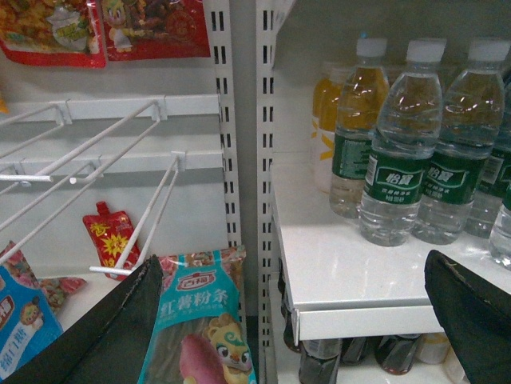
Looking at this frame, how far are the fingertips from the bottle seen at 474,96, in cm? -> 32.5
